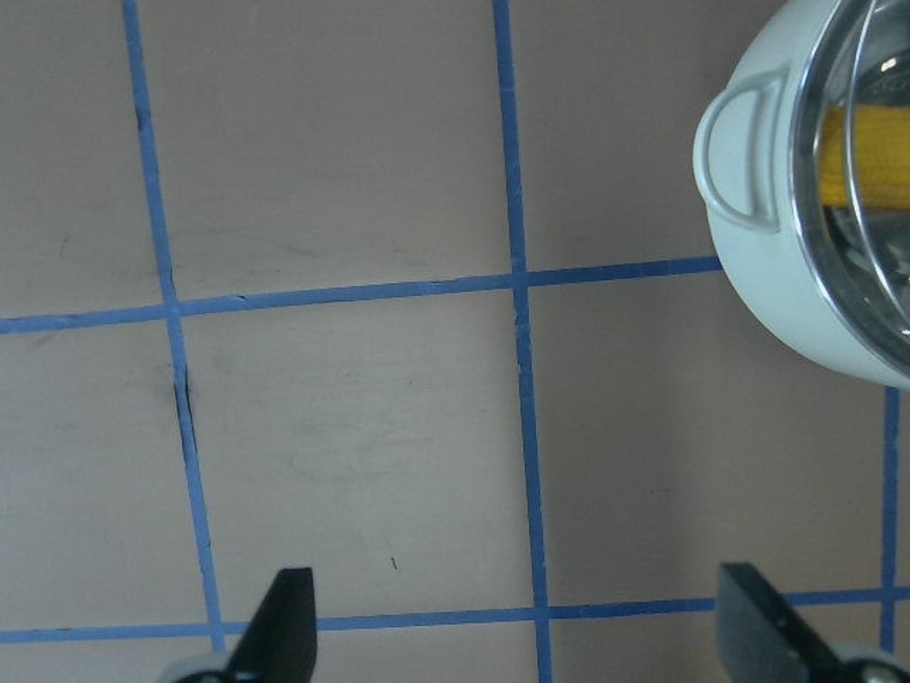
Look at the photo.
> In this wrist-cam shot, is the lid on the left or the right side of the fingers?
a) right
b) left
a) right
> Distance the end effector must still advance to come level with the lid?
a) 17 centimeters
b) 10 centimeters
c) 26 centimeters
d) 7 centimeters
a) 17 centimeters
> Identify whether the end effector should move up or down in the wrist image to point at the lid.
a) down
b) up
b) up
